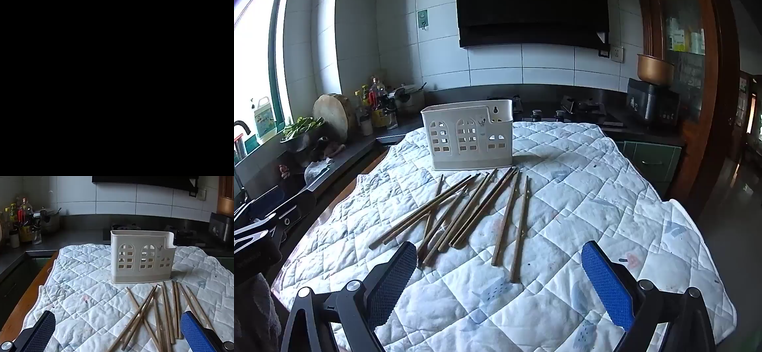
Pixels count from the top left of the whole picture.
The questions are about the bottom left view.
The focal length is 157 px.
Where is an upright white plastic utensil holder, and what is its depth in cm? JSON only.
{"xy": [142, 259], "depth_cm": 43.8}
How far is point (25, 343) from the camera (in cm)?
6.7
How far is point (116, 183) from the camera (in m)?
1.13
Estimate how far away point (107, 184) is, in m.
1.13
